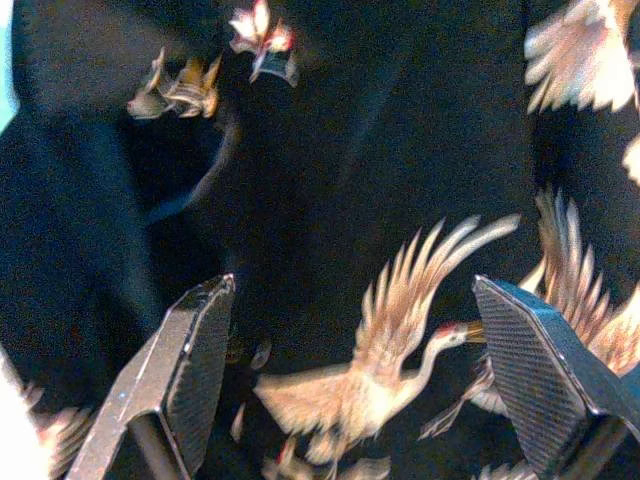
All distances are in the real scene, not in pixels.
**Question:** I'd like to know the distance between the point at (124, 442) and the point at (583, 387).
**Answer:** ~8.0 centimetres

**Question:** How far apart are the point at (567, 430) and the point at (556, 423) in real space, point to point?
**Answer:** ~0.3 centimetres

**Question:** How far from the camera would you say the point at (554, 457) is?
**Answer:** ~7.7 centimetres

